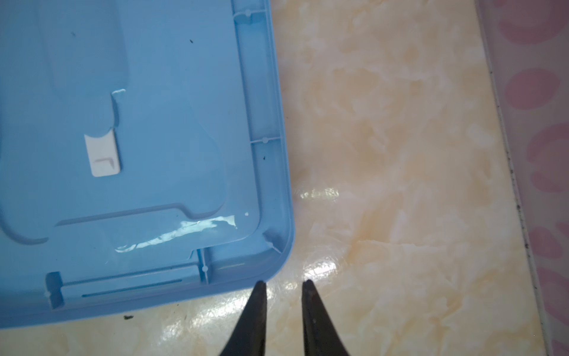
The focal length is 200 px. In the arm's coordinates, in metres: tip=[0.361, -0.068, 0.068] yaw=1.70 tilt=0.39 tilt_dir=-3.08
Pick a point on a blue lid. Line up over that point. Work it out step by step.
Blue lid: at (147, 205)
Going straight down, the gripper lands at: (278, 248)
Error right in the picture: about -0.092 m
Error up in the picture: about 0.029 m
Picture right, in the arm's axes = (cos(yaw), sin(yaw)) = (cos(1.70), sin(1.70)) = (-0.129, 0.992)
Picture up, in the arm's axes = (-sin(yaw), cos(yaw)) = (-0.992, -0.129)
Move = error right * picture right + error up * picture up = -0.092 * (-0.129, 0.992) + 0.029 * (-0.992, -0.129) = (-0.017, -0.095) m
New position = tip + move = (0.361, -0.068) + (-0.017, -0.095) = (0.344, -0.163) m
Distance to move = sqrt((-0.017)^2 + (-0.095)^2) = 0.097 m
Lined up already (within 0.02 m)? 0.097 >= 0.02, so no
